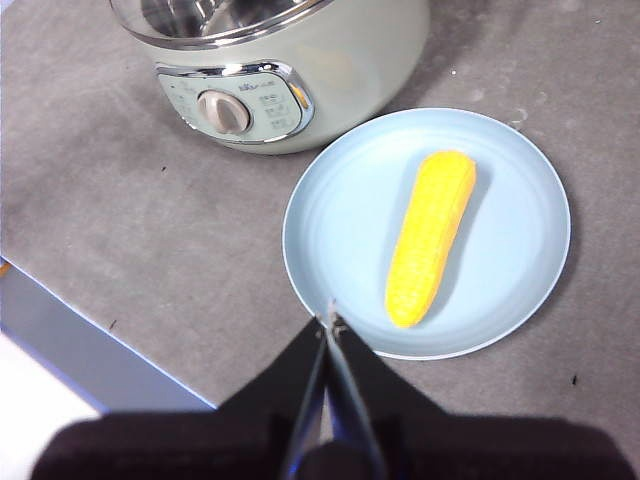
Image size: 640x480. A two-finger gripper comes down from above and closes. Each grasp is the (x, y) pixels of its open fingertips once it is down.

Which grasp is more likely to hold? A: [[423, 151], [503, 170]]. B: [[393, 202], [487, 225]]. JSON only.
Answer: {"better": "B", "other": "slips"}

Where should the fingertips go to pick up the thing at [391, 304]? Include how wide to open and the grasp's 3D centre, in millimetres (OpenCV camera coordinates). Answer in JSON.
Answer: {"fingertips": [[392, 236], [467, 255]], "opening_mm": 55, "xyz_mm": [73, 5, 326]}

